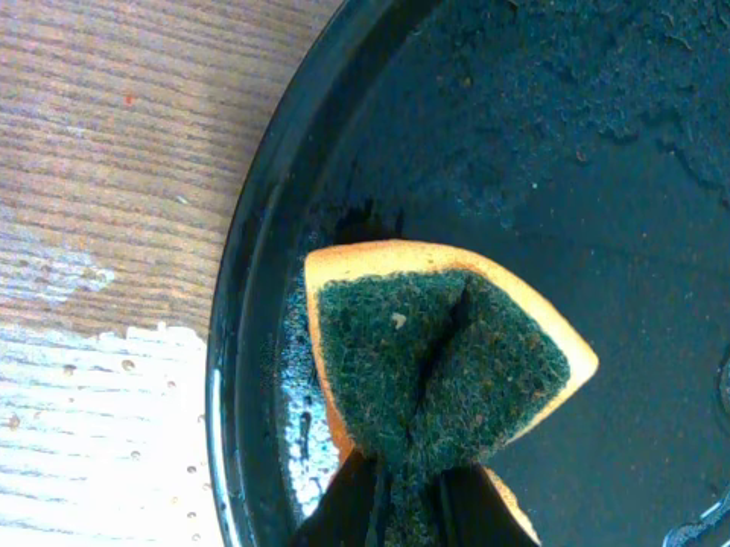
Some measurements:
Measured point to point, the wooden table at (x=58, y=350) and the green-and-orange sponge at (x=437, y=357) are 12 cm apart.
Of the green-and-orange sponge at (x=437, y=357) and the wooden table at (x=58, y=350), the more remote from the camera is the wooden table.
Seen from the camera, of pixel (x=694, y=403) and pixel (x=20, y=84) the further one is pixel (x=694, y=403).
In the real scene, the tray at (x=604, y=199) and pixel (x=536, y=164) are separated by 3 cm, point to point.
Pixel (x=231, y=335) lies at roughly 13 cm from the camera.
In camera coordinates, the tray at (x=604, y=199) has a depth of 15 cm.
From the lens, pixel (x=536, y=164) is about 15 cm away.
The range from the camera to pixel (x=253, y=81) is 14 cm.
